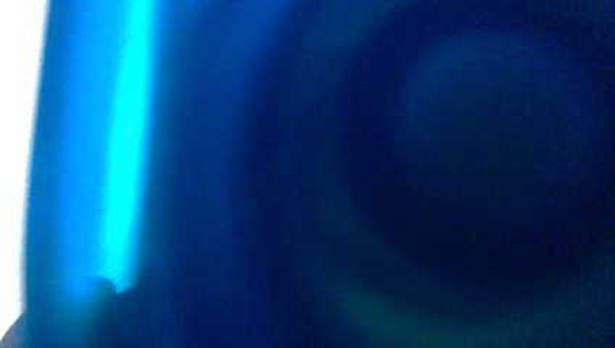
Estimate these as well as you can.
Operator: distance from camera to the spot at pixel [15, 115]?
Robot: 18.4 centimeters
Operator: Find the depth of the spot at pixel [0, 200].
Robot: 18.0 centimeters
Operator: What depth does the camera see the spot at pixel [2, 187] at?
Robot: 18.0 centimeters
